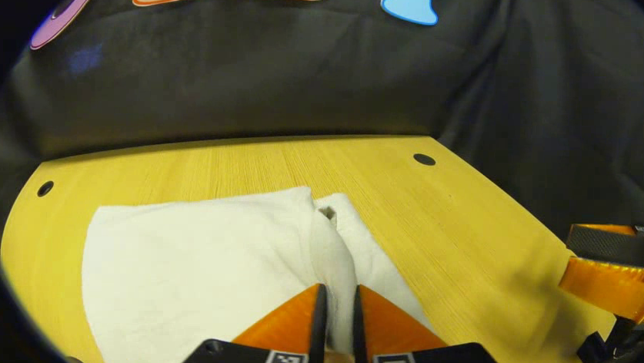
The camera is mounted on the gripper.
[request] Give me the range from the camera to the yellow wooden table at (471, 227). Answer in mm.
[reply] 339 mm.
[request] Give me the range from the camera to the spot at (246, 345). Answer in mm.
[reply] 70 mm.
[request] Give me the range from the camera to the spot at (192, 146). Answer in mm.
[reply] 446 mm.
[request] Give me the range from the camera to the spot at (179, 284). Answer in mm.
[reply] 174 mm.
